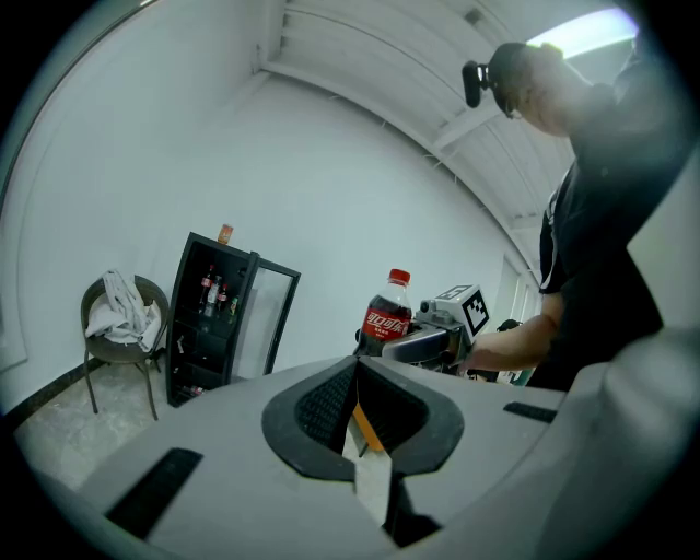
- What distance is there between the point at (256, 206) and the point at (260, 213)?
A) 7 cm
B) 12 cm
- A) 7 cm
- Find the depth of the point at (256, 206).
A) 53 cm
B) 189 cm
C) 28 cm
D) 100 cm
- D) 100 cm
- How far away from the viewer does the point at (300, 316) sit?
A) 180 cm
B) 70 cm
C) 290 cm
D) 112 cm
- D) 112 cm
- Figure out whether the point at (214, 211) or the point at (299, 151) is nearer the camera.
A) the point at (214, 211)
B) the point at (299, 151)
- A) the point at (214, 211)
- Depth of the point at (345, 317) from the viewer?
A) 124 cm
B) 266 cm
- A) 124 cm
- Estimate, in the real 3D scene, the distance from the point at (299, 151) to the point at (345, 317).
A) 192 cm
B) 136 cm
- B) 136 cm
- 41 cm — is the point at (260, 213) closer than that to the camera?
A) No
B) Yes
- A) No
